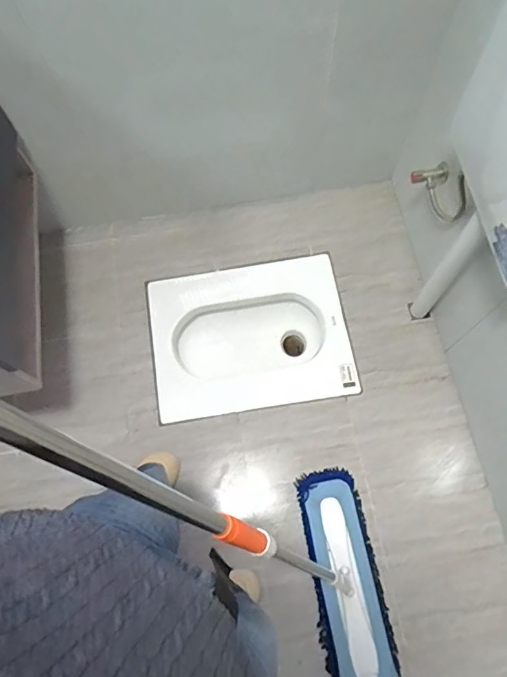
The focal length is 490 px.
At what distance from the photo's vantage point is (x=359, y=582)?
110.5 cm

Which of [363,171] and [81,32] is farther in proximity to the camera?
[363,171]

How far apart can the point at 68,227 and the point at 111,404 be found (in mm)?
536

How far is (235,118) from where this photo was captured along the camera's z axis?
4.418ft

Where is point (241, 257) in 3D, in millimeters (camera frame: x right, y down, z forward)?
(-34, -230, 1394)

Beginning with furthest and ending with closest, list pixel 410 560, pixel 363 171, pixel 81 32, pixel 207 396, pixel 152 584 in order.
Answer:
pixel 363 171
pixel 207 396
pixel 410 560
pixel 81 32
pixel 152 584

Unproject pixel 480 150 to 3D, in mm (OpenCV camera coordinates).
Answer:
(391, -324, 840)

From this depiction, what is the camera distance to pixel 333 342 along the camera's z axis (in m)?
1.332

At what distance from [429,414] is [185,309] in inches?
28.09

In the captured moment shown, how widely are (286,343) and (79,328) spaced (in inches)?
23.43

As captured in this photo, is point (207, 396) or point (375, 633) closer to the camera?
point (375, 633)

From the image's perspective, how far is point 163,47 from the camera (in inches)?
46.09

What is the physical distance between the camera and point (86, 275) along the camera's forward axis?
4.572 ft

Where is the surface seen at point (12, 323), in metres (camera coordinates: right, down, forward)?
(-0.476, -0.030, 0.963)

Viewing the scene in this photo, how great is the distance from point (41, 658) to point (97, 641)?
38 mm

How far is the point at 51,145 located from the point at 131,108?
0.221m

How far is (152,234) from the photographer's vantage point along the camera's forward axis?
1.445 metres

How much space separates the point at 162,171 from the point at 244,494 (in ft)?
3.018

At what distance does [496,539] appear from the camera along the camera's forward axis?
1.145 metres

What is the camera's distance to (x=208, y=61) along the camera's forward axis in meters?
1.238

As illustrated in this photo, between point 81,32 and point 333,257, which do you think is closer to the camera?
point 81,32

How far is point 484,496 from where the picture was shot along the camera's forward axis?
46.65 inches

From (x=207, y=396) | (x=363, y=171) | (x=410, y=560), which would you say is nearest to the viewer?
(x=410, y=560)
